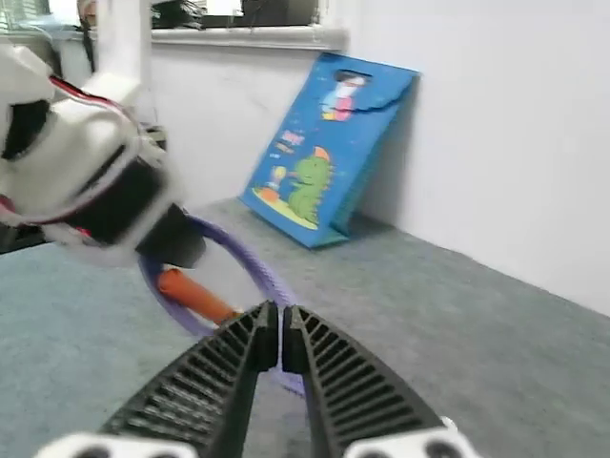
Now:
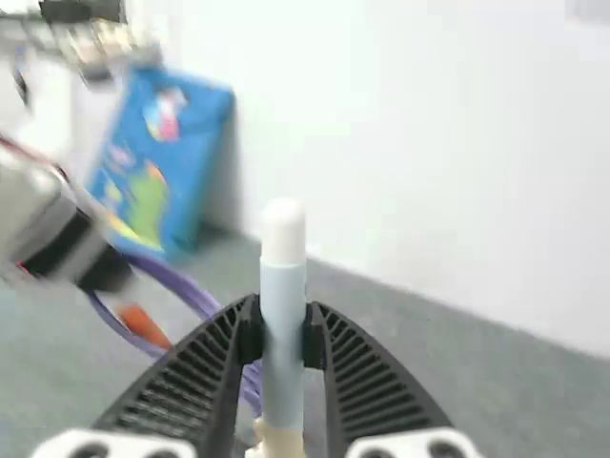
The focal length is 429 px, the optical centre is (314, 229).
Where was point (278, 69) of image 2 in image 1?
[474, 40]
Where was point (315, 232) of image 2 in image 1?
[490, 236]
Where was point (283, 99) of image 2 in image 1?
[474, 76]
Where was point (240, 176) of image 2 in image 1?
[409, 165]
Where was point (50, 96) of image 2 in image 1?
[238, 87]
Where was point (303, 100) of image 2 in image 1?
[500, 75]
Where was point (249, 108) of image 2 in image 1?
[431, 88]
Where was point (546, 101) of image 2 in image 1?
out of view
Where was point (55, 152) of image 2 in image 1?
[234, 140]
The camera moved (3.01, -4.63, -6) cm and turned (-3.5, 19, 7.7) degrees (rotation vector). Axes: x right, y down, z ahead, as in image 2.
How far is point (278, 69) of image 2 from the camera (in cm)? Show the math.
Same point in image 1: (474, 40)
Lens distortion: small
With the camera's turn undone = (474, 40) rotated by (3.5, -19, -7.7) degrees = (300, 9)
Shift in y = 9 - 69 = -60 px
Pixels from centre = 9 - 229 = -220 px
Depth = (focal length × move down - pixels from centre × move ahead) / shift = (429 × (-4.63) - (-220) × (-6)) / (-60) = (-1986.27 - 1320) / (-60) = -3306.27 / (-60) = 55.1 cm
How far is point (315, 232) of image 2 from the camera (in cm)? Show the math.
Same point in image 1: (490, 236)
Lens distortion: small
With the camera's turn undone = (490, 236) rotated by (3.5, -19, -7.7) degrees = (337, 197)
Shift in y = 197 - 232 = -35 px
Pixels from centre = 197 - 229 = -32 px
Depth = (focal length × move down - pixels from centre × move ahead) / shift = (429 × (-4.63) - (-32) × (-6)) / (-35) = (-1986.27 - 192) / (-35) = -2178.27 / (-35) = 62.2 cm
